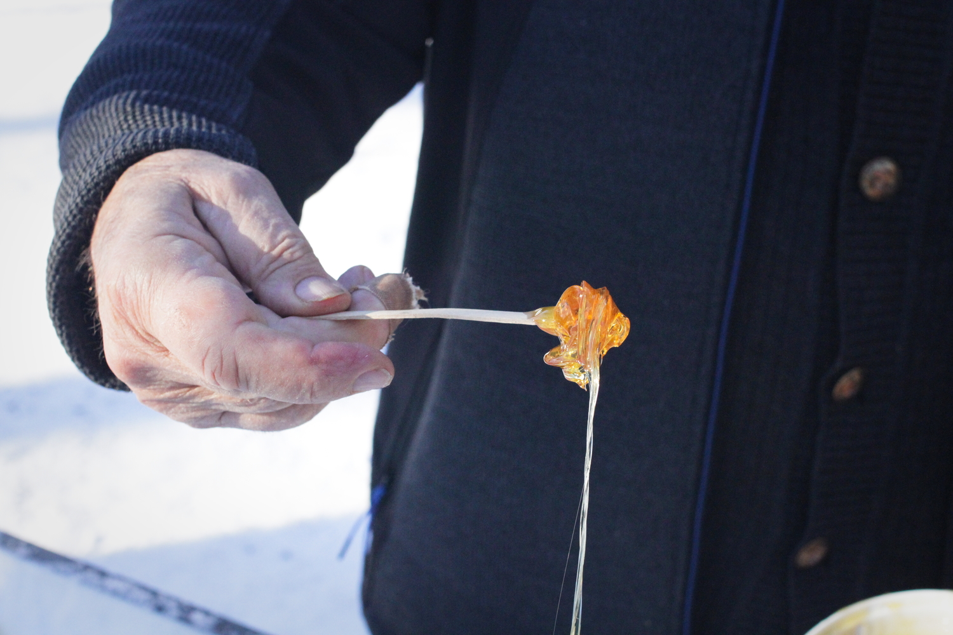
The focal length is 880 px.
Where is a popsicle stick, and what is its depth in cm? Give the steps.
Position in the image: (438, 314)
Edges: (314, 316), (531, 316)
Apparent span = 531 - 314 = 217 px
Actual span ≈ 7.6 cm
Depth = focal length * actual span / apparent span = 880 * 7.6 / 217 = 30.8 cm
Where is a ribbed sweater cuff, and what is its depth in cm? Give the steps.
Position in the image: (93, 183)
Edges: (58, 334), (155, 94)
Apparent span = sqrt((155 - 58)^2 + (334 - 94)^2) = 259 px
Actual span ≈ 10.0 cm
Depth = focal length * actual span / apparent span = 880 * 10.0 / 259 = 34.0 cm
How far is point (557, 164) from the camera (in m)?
0.416
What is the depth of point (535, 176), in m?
0.419
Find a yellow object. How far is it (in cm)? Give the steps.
Position in the image: (582, 329)
Edges: (567, 378), (594, 289)
Apparent span = sqrt((594 - 567)^2 + (378 - 289)^2) = 93 px
Actual span ≈ 3.5 cm
Depth = focal length * actual span / apparent span = 880 * 3.5 / 93 = 33.1 cm
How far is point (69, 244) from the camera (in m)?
0.328
